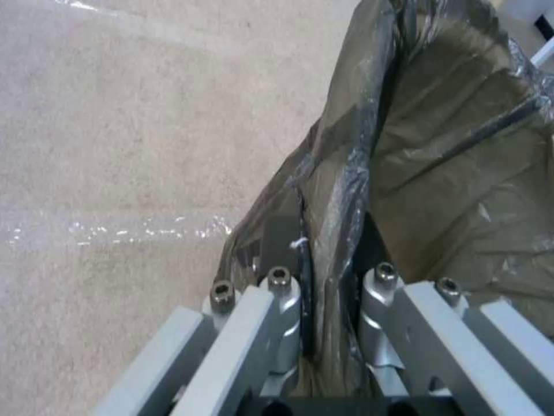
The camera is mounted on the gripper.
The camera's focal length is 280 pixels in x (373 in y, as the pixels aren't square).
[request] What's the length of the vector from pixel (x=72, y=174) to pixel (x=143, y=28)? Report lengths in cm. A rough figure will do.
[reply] Just about 31 cm.
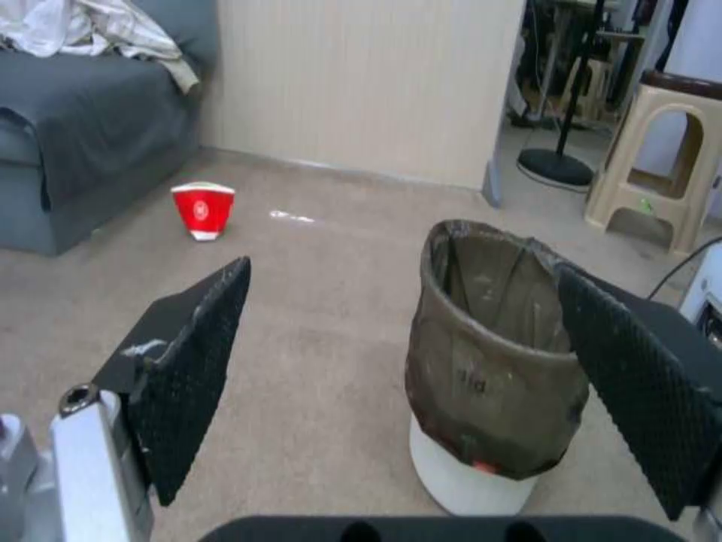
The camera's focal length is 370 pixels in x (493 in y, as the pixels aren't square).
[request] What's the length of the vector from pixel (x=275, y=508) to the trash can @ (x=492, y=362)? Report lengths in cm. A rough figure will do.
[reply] Just about 32 cm.
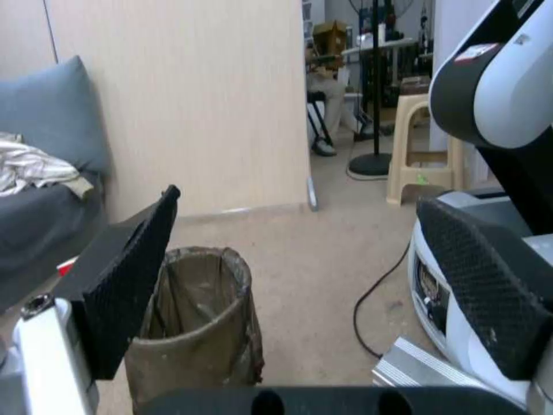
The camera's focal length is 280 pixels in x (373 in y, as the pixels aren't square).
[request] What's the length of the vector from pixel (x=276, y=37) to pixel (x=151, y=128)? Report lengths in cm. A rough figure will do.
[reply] Just about 76 cm.
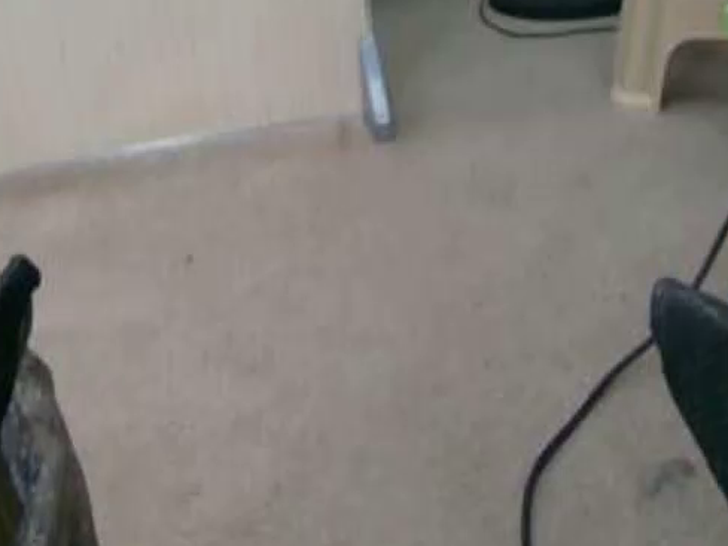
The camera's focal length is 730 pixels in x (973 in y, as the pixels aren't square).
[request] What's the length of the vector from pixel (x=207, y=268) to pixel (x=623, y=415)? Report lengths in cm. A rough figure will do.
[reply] Just about 54 cm.
